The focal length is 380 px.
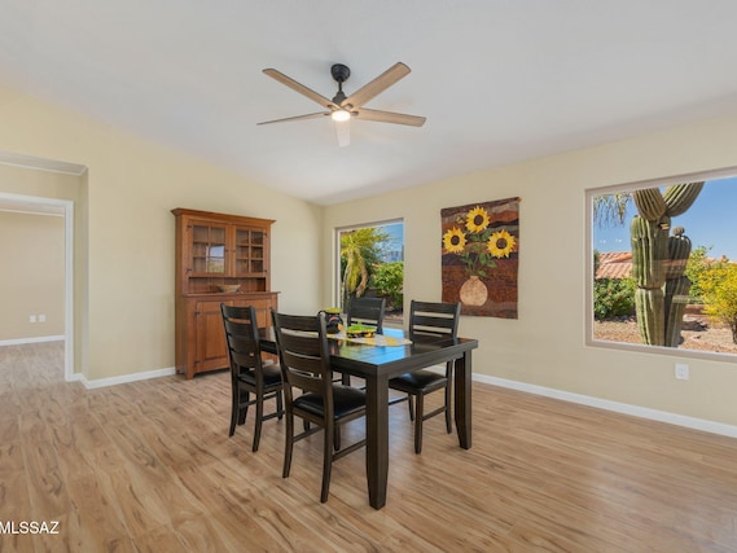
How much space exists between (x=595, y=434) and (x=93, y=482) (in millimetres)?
3391

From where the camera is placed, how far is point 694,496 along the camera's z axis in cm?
210

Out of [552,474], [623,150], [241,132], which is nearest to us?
[552,474]

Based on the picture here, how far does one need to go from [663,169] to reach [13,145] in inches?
232

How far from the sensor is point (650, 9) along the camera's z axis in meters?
2.00

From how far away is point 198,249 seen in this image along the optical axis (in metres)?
4.63

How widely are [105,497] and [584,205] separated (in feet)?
13.7

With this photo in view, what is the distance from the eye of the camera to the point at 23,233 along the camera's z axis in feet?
20.9

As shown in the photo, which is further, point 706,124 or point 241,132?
point 241,132

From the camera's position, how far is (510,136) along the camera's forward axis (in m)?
3.42

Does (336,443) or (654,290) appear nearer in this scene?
(336,443)

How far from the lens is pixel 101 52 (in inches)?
115

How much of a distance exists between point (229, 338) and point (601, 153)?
3.53 metres

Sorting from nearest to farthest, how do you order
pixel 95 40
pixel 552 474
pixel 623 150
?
pixel 552 474 → pixel 95 40 → pixel 623 150

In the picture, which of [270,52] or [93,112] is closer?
[270,52]

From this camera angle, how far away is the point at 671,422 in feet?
10.1

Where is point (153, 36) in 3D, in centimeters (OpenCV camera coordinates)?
(-155, -172, 269)

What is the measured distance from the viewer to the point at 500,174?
4.10m

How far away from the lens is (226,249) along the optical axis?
4.81 m

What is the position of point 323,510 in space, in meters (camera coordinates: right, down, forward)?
(-0.24, 1.22, 1.96)

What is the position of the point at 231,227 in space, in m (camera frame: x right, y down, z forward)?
(-1.77, -0.63, 4.83)

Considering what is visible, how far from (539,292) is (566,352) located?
622 mm

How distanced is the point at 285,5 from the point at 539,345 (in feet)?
11.6
